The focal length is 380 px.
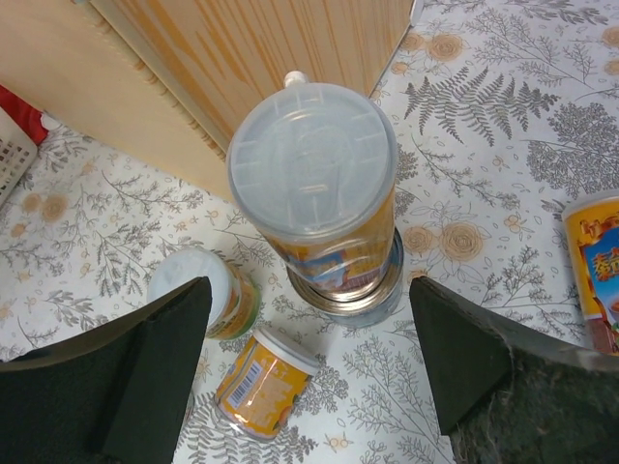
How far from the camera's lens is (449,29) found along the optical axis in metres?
0.448

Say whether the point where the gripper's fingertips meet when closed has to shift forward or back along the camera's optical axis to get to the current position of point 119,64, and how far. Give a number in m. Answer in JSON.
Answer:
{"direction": "forward", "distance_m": 0.034}

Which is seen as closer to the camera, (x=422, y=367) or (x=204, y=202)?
(x=422, y=367)

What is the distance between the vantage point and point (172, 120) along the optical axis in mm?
225

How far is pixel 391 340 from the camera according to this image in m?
0.351

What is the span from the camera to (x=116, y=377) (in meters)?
0.082

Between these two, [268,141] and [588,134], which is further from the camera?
[588,134]

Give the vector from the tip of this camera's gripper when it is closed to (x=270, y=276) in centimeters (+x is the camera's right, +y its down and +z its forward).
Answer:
(-4.4, 2.4, 24.7)

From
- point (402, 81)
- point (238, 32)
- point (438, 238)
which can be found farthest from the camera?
point (402, 81)

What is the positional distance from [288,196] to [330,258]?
0.138ft

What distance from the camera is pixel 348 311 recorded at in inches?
10.09

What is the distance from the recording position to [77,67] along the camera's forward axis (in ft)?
0.754

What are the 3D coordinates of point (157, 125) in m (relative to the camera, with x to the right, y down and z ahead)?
(-0.107, -0.077, 0.259)

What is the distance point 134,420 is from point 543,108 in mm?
450

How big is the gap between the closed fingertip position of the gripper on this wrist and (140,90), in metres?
0.146

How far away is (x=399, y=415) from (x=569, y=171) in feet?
0.927

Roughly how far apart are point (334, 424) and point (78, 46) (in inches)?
13.18

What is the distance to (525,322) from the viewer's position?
332 millimetres

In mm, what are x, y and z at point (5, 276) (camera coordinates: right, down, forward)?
(-385, 51, 469)

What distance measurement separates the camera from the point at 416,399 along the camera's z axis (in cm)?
33.1

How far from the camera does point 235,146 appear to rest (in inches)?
5.80

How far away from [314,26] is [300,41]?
0.020m

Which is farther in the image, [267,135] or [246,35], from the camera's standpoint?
[246,35]

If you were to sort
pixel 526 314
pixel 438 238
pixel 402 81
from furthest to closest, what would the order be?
pixel 402 81, pixel 438 238, pixel 526 314

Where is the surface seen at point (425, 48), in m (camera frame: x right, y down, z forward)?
(0.133, -0.223, 0.445)

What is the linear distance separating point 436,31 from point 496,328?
460mm

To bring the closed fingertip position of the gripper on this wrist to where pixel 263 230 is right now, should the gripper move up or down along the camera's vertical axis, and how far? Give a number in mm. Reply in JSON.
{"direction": "up", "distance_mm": 21}
